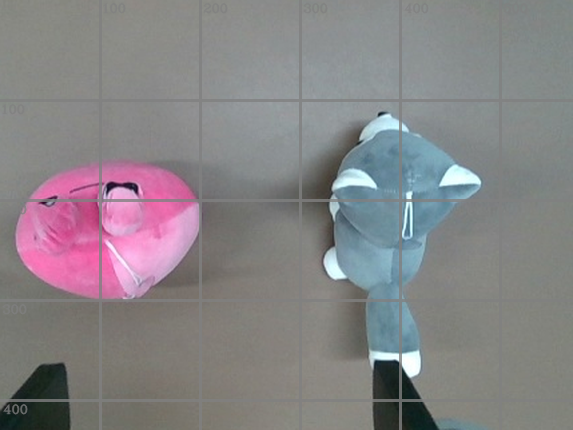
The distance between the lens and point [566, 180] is 65.5 cm.
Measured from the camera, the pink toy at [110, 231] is 43.6 cm away.
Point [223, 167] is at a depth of 62.1 cm.
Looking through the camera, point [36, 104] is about 59.3 cm away.
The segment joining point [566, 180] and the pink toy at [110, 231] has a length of 54.7 cm.
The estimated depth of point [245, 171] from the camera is 62.4 cm.
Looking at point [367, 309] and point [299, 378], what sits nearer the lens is point [367, 309].
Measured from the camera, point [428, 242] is 65.2 cm away.
